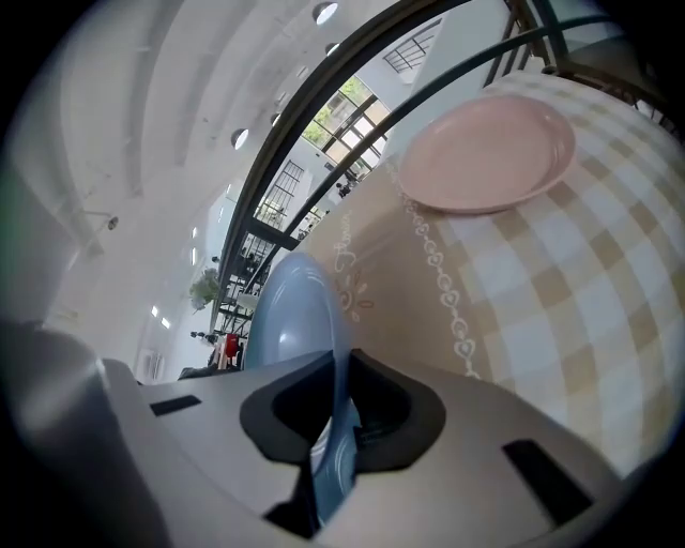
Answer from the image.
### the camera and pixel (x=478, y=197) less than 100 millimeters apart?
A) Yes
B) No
B

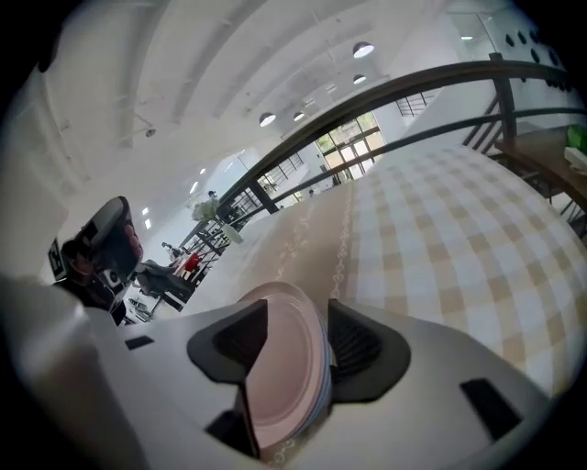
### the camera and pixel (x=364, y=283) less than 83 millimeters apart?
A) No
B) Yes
A

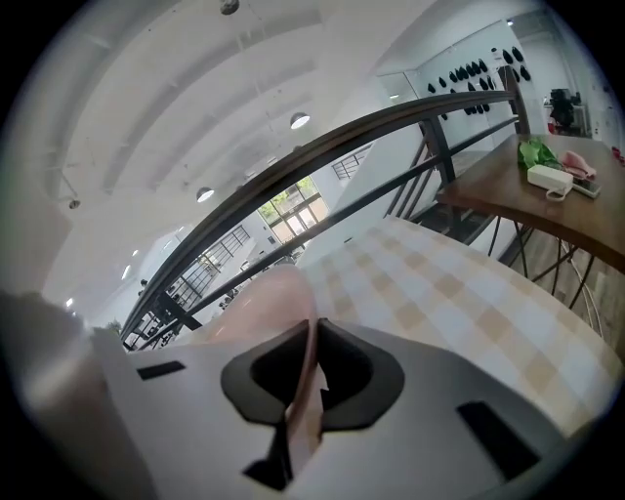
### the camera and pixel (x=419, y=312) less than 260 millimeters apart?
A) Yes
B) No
A

